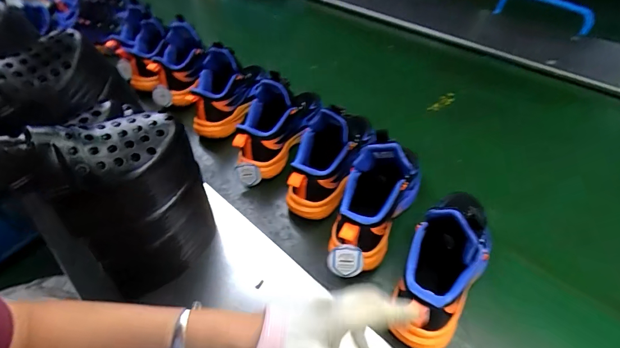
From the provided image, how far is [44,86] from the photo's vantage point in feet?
1.561

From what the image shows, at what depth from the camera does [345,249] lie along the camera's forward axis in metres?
0.468

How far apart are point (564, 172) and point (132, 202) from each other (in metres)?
0.822

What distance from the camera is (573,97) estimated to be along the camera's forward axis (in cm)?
79.9

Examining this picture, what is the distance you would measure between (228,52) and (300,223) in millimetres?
378

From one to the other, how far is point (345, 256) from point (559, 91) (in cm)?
69.2

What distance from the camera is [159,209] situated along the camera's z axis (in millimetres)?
425

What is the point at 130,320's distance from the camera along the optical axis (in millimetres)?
305

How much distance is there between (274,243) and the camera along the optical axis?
53.1 cm

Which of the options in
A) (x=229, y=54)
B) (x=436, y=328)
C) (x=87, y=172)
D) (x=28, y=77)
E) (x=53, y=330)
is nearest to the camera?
(x=53, y=330)

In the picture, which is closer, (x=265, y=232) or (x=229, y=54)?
(x=265, y=232)

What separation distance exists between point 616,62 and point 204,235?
4.474 feet

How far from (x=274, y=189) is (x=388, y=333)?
312mm

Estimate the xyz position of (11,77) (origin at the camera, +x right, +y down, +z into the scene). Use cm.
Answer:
(-38.8, -12.5, 45.4)

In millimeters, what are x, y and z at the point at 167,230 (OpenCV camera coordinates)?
(-182, 72, 444)

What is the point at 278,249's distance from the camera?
523 mm

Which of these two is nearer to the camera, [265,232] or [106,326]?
[106,326]

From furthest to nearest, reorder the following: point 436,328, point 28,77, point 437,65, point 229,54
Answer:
point 437,65 → point 229,54 → point 28,77 → point 436,328

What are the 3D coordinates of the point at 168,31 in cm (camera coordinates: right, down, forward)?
(-34.2, -34.3, 84.1)

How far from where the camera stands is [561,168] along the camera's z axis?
0.750 m

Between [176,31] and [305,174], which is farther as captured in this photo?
[176,31]

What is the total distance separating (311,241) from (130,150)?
0.950 ft

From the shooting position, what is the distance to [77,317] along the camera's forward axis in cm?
30.2
